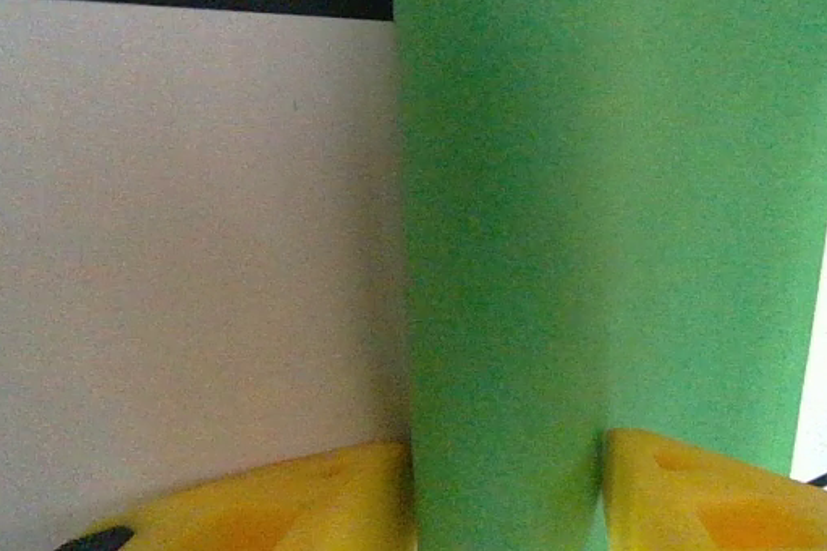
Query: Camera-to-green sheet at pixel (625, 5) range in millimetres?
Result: It's roughly 78 mm from the lens.
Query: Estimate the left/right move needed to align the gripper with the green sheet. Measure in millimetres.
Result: Roughly 16 mm right.
